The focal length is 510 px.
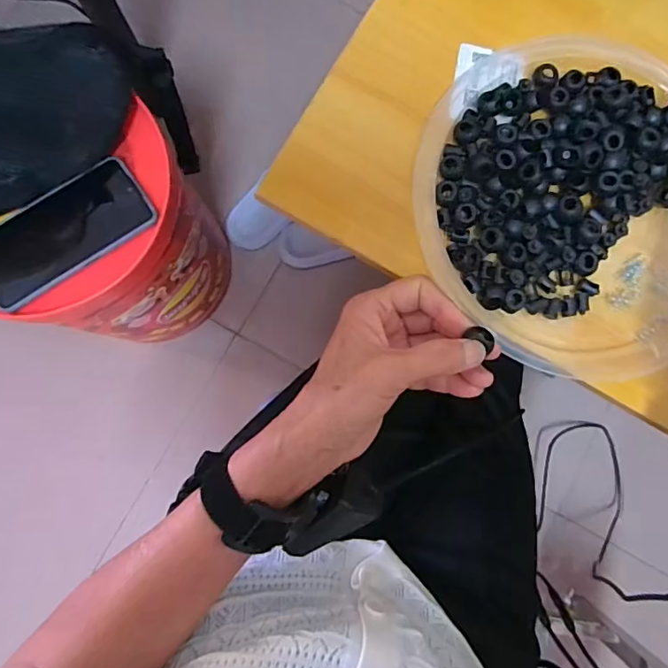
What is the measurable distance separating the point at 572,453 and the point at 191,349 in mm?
652

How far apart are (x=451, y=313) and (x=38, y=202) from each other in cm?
42.0

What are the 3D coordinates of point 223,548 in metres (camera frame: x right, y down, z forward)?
(-0.060, 0.118, 0.290)

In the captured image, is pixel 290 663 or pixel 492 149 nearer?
pixel 290 663

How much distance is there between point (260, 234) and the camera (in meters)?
0.855

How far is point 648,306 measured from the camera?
1.125 feet

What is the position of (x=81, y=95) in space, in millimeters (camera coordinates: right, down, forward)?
(-229, -219, 481)

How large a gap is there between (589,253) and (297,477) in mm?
240

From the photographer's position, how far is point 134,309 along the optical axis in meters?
0.607

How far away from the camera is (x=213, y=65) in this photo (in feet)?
3.030

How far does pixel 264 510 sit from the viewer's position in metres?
0.282

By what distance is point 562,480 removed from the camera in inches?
32.85

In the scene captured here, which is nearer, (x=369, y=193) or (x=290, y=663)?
(x=290, y=663)

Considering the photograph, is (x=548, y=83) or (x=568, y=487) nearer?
(x=548, y=83)

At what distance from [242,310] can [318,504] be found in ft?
1.954

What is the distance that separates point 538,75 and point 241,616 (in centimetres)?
41.4

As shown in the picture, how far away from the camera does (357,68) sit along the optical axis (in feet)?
1.177

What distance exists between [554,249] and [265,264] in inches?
23.19

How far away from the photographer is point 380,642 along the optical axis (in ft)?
1.004

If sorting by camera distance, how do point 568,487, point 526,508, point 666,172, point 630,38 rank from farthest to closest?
point 568,487 → point 526,508 → point 630,38 → point 666,172

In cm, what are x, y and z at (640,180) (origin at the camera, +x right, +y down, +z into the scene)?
(21.5, -10.8, 34.1)

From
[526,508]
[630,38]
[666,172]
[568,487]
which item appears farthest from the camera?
[568,487]

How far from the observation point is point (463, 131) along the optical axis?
339 millimetres
